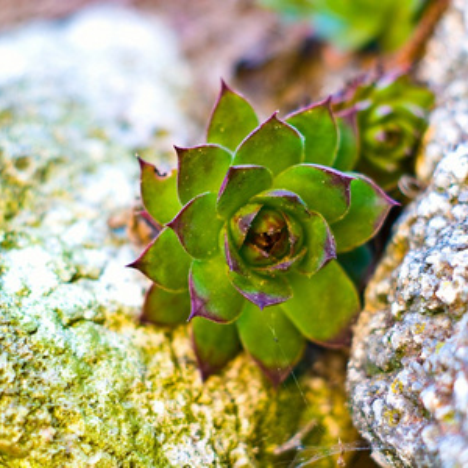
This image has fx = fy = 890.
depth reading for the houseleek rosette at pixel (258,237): 8 inches.
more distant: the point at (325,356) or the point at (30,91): The point at (30,91).
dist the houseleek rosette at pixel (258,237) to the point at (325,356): 2 inches.
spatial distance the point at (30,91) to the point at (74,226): 3 inches.
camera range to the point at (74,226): 9 inches.
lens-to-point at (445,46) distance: 10 inches.
